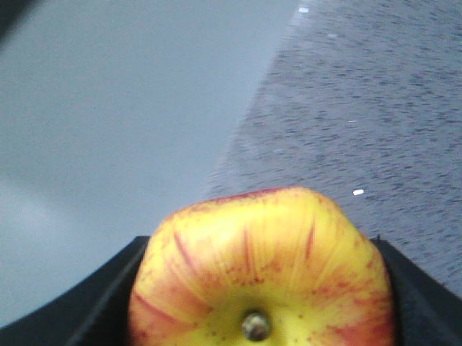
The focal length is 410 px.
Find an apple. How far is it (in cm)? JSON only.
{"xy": [259, 283], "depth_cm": 8.9}
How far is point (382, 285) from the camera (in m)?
0.094
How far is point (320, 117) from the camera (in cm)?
25.9
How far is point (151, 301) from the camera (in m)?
0.090
